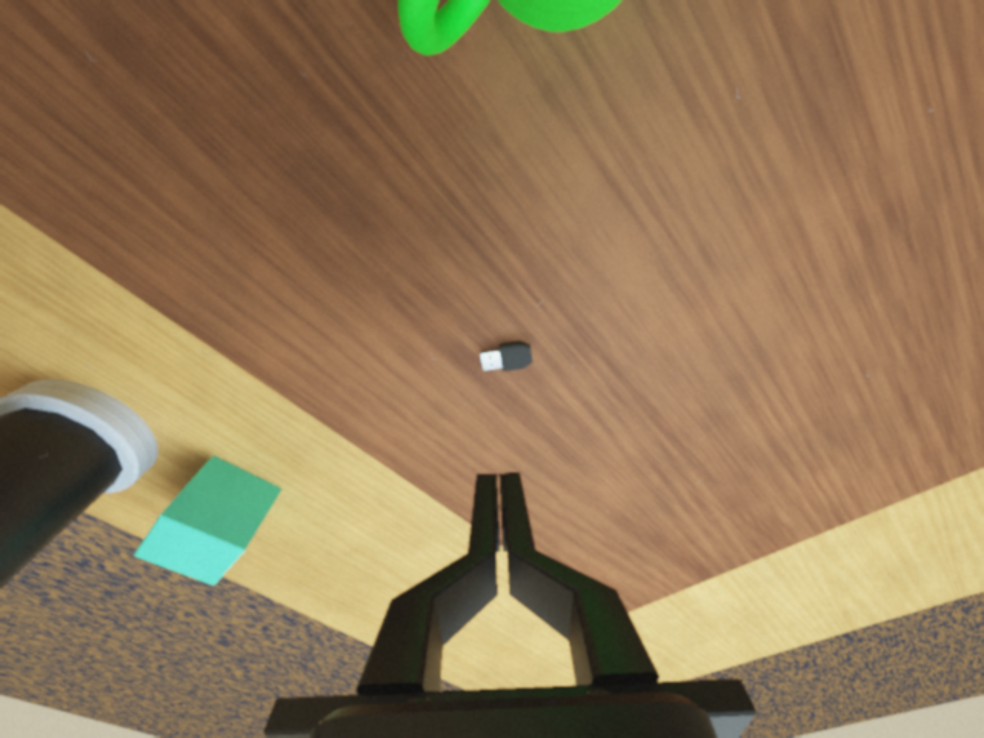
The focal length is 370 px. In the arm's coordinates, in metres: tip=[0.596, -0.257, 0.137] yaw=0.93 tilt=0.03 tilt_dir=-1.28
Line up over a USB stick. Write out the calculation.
USB stick: pixel (508, 357)
Spot straight below the gripper: (496, 353)
Error right in the image ≈ 0.008 m
Error up in the image ≈ -0.002 m
Image right, in the arm's axes = (cos(yaw), sin(yaw)) = (cos(0.93), sin(0.93)) = (0.598, 0.802)
Image up, in the arm's axes = (-sin(yaw), cos(yaw)) = (-0.802, 0.598)
Move = error right · image right + error up · image up = 0.008 · (0.598, 0.802) + (-0.002) · (-0.802, 0.598) = (0.006, 0.005) m
Goal = tip + move = (0.596, -0.257) + (0.006, 0.005) = (0.602, -0.252) m
Distance to move = √(0.006² + 0.005²) = 0.008 m
Already lined up (within 0.02 m)? 0.008 < 0.02, so yes
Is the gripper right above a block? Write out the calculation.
Block: pixel (209, 521)
Spot straight below the gripper: (496, 353)
Error right in the image ≈ -0.196 m
Error up in the image ≈ -0.098 m
Image right, in the arm's axes = (cos(yaw), sin(yaw)) = (cos(0.93), sin(0.93)) = (0.598, 0.802)
Image up, in the arm's axes = (-sin(yaw), cos(yaw)) = (-0.802, 0.598)
Move = error right · image right + error up · image up = -0.196 · (0.598, 0.802) + (-0.098) · (-0.802, 0.598) = (-0.039, -0.216) m
Goal = tip + move = (0.596, -0.257) + (-0.039, -0.216) = (0.557, -0.473) m
Distance to move = √((-0.039)² + (-0.216)²) = 0.219 m
Lined up (within 0.02 m)? 0.219 ≥ 0.02, so no
